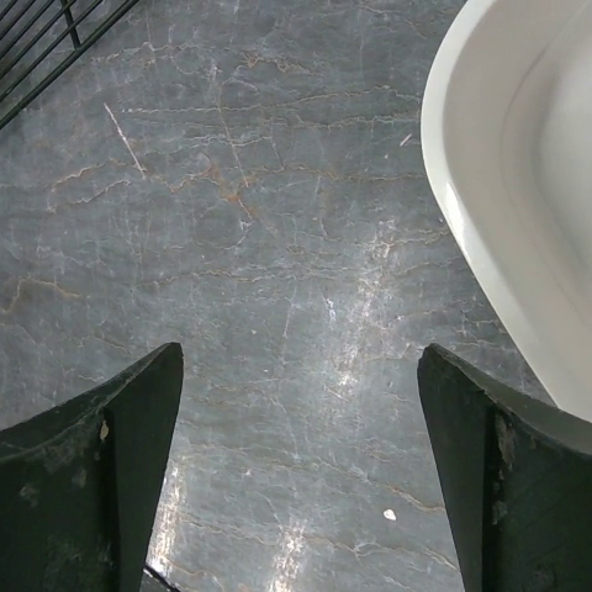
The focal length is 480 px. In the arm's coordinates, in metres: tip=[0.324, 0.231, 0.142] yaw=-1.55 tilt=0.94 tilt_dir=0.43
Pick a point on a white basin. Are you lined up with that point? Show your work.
White basin: at (561, 120)
Spot straight below the gripper: (411, 319)
Offset right in the image ≈ 0.071 m
Offset up in the image ≈ 0.095 m
Image right, in the arm's axes = (cos(yaw), sin(yaw)) = (cos(-1.55), sin(-1.55)) = (0.021, -1.000)
Image up, in the arm's axes = (-sin(yaw), cos(yaw)) = (1.000, 0.021)
Move = offset right * image right + offset up * image up = 0.071 * (0.021, -1.000) + 0.095 * (1.000, 0.021) = (0.096, -0.069) m
Goal = tip + move = (0.324, 0.231) + (0.096, -0.069) = (0.420, 0.162) m
Distance to move = sqrt(0.096^2 + (-0.069)^2) = 0.118 m
Lined up (within 0.02 m)? 0.118 >= 0.02, so no
